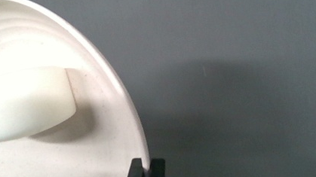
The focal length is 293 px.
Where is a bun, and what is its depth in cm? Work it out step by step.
Pixel: (20, 102)
Endpoints: (13, 71), (27, 135)
Size in the image = √((27 - 13)² + (135 - 71)²) = 66 px
True size ≈ 3.7 cm
Distance = focal length · true size / size in the image = 293 · 3.7 / 66 = 16.4 cm
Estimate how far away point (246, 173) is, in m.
0.32
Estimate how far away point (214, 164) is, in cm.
33.2
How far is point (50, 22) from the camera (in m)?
0.17
